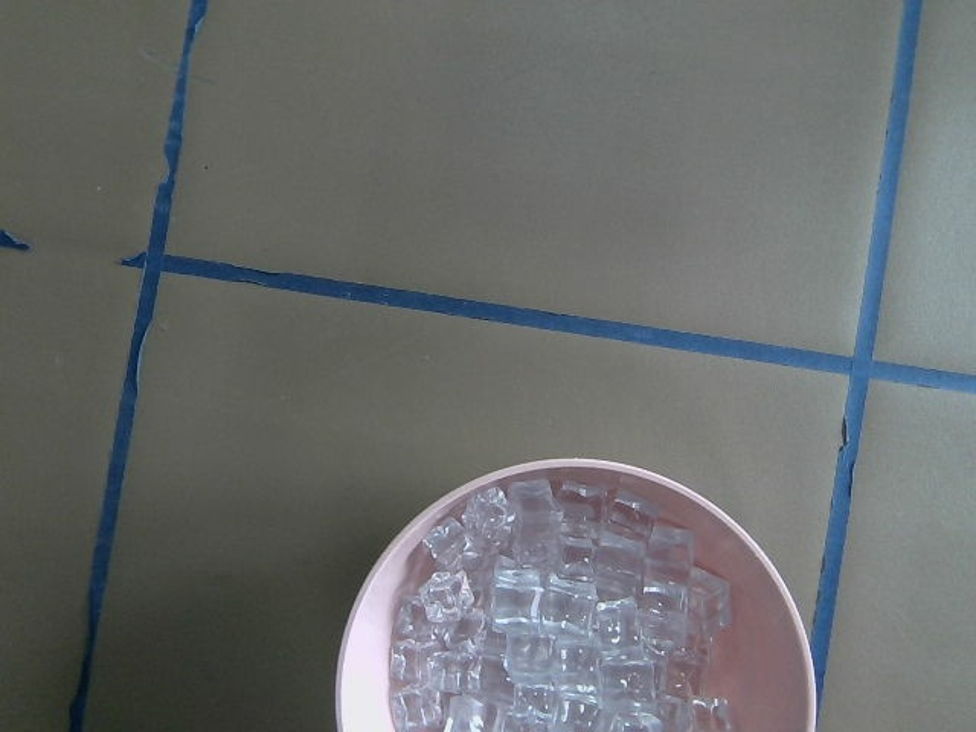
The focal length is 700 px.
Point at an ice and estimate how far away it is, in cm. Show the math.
Position in the image: (446, 595)
Edge pixels: (439, 573), (454, 620)
Span in pixels = √((454 - 439)² + (620 - 573)²) = 49 px
Actual span ≈ 2.4 cm
Depth = focal length · actual span / span in pixels = 700 · 2.4 / 49 = 34.3 cm
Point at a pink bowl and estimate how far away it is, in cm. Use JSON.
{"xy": [760, 670], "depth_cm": 32.7}
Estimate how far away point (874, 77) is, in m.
0.393
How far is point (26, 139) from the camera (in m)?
0.411
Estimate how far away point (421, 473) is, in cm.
39.8
